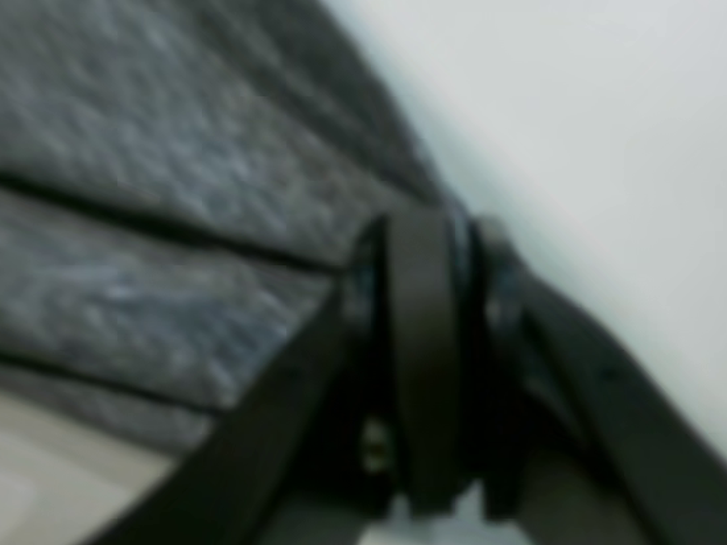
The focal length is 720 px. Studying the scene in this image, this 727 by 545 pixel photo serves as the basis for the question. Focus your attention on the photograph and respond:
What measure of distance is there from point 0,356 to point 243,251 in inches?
1.87

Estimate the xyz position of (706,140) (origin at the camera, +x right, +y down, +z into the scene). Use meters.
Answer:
(0.066, -0.025, 0.133)

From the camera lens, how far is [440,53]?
13.8 centimetres

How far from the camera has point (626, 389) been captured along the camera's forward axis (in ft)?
0.251

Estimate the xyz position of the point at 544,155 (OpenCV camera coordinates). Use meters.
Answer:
(0.035, -0.022, 0.136)

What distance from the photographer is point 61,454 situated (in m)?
0.140

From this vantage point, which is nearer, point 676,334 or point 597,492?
point 597,492

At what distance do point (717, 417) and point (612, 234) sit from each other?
0.041m

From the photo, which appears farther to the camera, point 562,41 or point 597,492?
point 562,41

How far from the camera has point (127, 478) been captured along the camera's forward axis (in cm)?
13.8

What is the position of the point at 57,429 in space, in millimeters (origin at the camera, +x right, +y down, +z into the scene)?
(-56, 29, 140)

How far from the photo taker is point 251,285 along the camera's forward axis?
0.452 ft

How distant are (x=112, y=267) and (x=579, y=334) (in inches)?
3.54

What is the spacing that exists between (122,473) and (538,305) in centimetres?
8.8

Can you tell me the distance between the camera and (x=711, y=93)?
13.3 centimetres

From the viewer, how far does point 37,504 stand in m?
0.142

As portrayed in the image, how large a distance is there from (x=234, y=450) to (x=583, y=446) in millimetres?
35

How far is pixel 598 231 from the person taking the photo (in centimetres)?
13.5

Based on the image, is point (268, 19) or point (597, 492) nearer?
point (597, 492)

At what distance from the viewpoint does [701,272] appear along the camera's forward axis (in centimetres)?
13.2

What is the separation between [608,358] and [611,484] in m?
0.021
